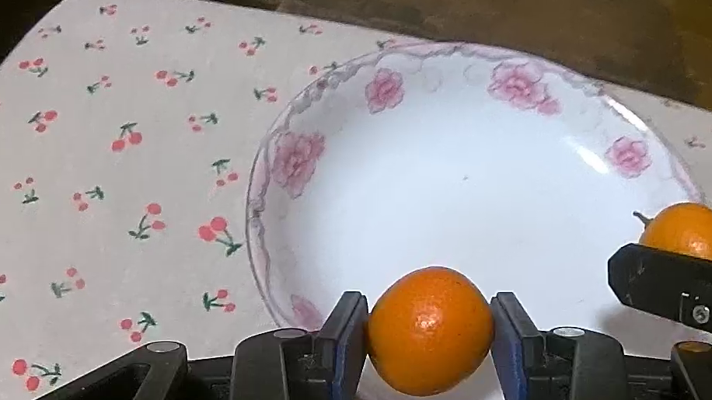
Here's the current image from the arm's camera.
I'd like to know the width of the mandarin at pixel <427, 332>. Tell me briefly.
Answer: 1.3 in, roughly.
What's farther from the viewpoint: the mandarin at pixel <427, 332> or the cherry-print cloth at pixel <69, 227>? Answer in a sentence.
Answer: The cherry-print cloth is further away.
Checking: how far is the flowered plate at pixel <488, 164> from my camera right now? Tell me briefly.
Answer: Maybe 10.0 in.
